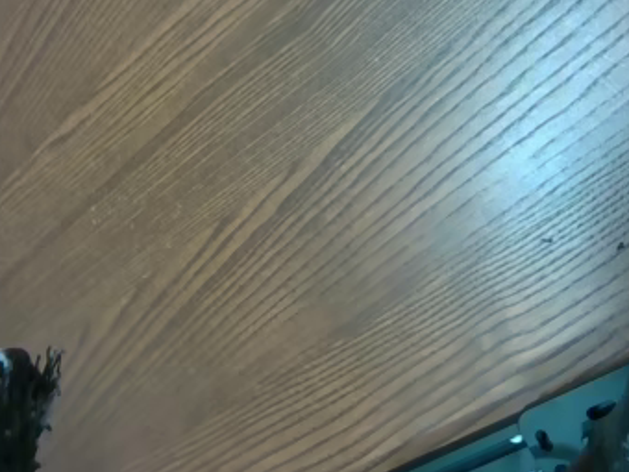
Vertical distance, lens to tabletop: 35.2 cm
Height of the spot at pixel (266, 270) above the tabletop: 0.0 cm
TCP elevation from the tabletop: 26.8 cm
